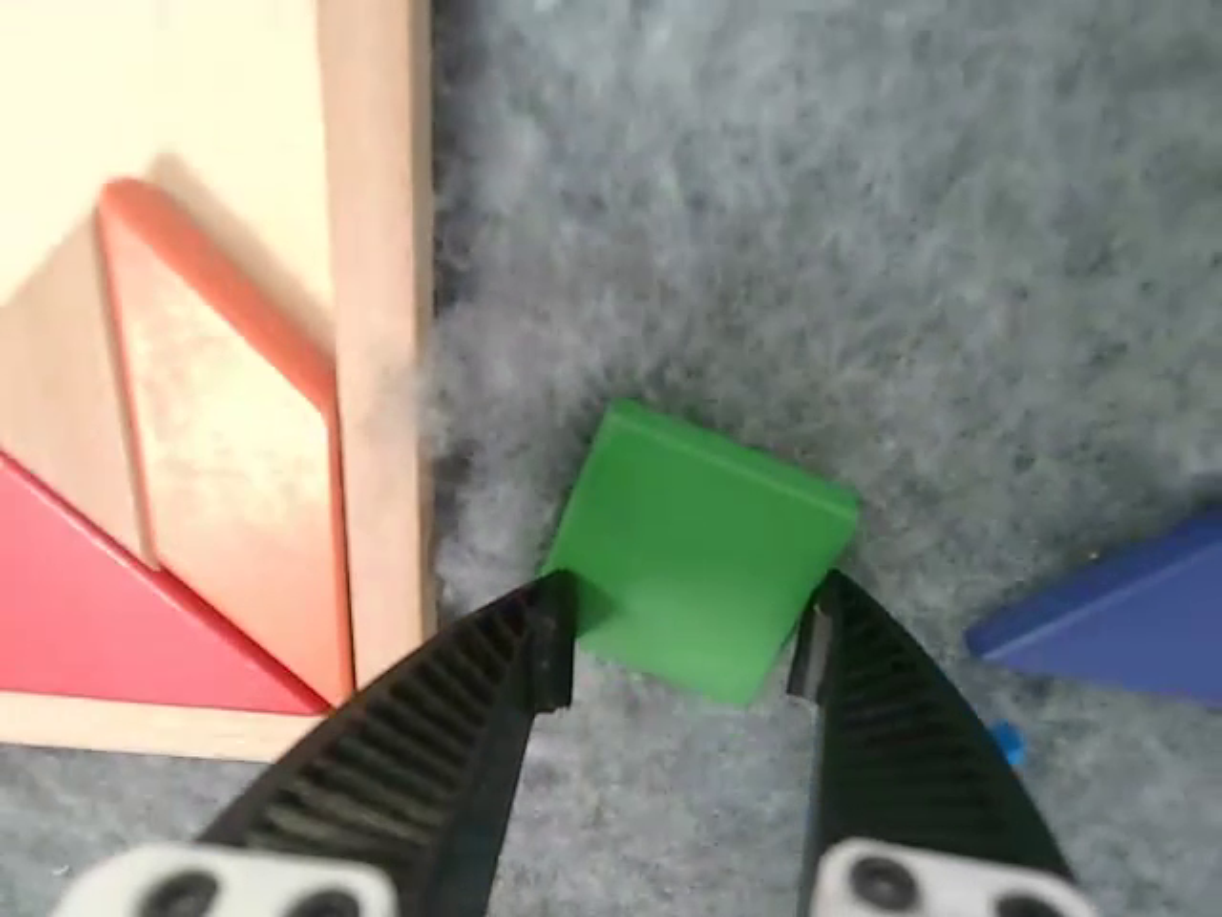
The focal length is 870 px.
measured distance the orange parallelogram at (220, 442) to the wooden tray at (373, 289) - 1.2 in
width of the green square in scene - 1.4 in
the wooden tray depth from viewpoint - 4.0 in
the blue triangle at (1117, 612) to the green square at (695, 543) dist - 2.2 in
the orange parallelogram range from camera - 4.4 in
